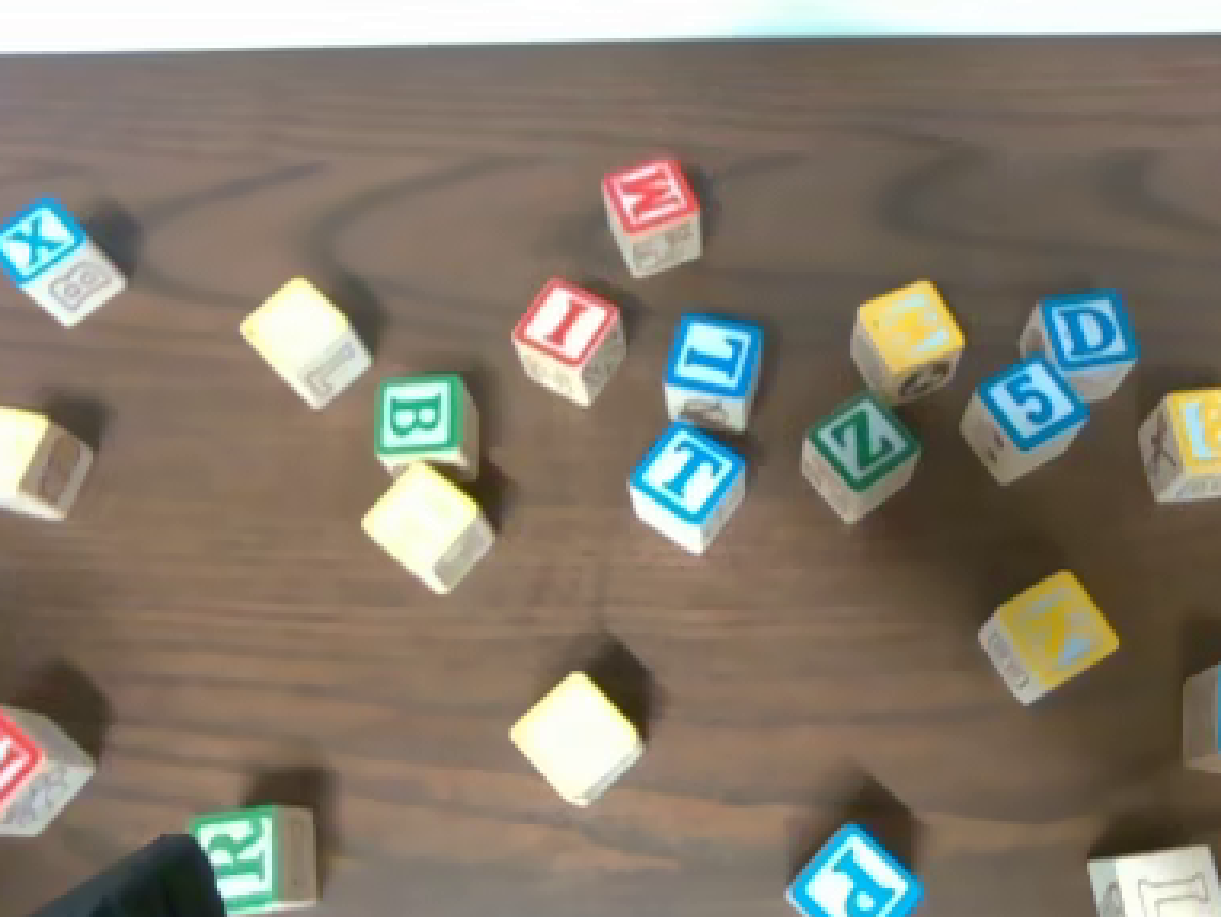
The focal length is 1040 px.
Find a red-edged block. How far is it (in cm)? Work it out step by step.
Position in the image: (573, 327)
Endpoints: (521, 316), (615, 363)
Size in pixels = √((615 - 521)² + (363 - 316)²) = 105 px
Real size ≈ 3.8 cm
Depth = focal length · real size / size in pixels = 1040 · 3.8 / 105 = 37.6 cm
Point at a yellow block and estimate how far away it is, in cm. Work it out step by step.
Position in the image: (573, 736)
Endpoints: (543, 701), (614, 779)
Size in pixels = √((614 - 543)² + (779 - 701)²) = 105 px
Real size ≈ 3.3 cm
Depth = focal length · real size / size in pixels = 1040 · 3.3 / 105 = 32.7 cm
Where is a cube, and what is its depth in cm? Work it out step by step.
Position in the image: (52, 260)
Endpoints: (22, 291), (86, 237)
Size in pixels = √((86 - 22)² + (291 - 237)²) = 84 px
Real size ≈ 3.1 cm
Depth = focal length · real size / size in pixels = 1040 · 3.1 / 84 = 38.4 cm
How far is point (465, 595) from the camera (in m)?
0.376
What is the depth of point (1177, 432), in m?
0.360
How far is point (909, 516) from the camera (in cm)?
38.3
